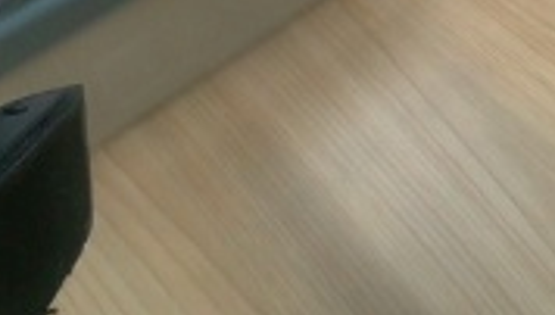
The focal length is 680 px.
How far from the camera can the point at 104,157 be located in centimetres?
23.3

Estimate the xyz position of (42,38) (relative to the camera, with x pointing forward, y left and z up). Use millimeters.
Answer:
(160, 56, 28)

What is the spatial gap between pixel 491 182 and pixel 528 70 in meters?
0.047

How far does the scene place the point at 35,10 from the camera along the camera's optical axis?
6.02 inches

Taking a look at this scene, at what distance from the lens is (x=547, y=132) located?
0.759ft

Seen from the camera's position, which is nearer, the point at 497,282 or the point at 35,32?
the point at 35,32

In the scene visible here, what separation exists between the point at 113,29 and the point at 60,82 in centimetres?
2.1

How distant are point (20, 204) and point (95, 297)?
5.77 inches

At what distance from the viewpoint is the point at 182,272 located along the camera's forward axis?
8.57 inches

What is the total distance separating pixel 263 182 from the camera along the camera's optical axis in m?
0.228

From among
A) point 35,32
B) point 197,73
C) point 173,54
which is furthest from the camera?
point 197,73

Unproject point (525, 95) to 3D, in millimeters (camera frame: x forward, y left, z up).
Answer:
(237, -88, 22)

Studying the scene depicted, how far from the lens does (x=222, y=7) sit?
20.6cm

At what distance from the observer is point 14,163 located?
76 mm

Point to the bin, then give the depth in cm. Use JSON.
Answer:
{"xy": [141, 17], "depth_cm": 18.3}

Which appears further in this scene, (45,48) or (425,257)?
(425,257)

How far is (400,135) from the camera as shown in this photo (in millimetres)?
233

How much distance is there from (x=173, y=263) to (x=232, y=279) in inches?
0.77
